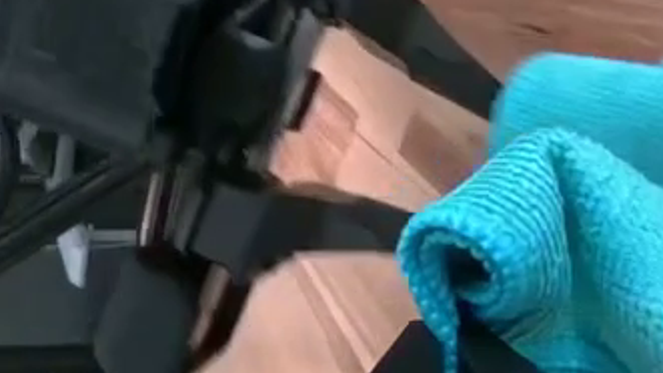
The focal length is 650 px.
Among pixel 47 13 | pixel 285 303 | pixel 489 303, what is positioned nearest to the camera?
pixel 489 303

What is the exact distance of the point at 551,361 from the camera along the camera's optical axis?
0.360 ft

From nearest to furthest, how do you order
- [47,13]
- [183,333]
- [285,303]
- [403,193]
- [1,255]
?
[47,13] → [183,333] → [403,193] → [285,303] → [1,255]

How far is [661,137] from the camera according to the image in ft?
0.45

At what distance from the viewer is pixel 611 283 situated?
0.10 meters

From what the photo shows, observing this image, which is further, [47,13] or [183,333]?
[183,333]

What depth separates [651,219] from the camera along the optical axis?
103 mm

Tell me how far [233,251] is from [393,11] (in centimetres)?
7.5

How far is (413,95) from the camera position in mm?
259

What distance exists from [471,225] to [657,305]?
0.04 metres

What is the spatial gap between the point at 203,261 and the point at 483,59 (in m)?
0.12

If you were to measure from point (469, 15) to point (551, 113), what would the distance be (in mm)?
86

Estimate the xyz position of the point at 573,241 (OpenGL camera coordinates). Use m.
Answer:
(0.041, -0.009, -0.106)

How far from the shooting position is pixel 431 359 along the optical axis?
8.6cm

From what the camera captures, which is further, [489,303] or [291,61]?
[291,61]

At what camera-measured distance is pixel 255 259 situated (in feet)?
0.55

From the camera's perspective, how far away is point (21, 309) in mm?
526

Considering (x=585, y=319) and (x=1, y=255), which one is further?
(x=1, y=255)

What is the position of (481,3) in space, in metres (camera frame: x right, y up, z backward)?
(0.052, 0.063, -0.226)

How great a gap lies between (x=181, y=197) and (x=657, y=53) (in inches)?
4.98

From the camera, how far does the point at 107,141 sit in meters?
0.15

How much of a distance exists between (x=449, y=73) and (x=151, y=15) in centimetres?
7.5

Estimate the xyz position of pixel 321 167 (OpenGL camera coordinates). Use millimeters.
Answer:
(-4, 9, -328)
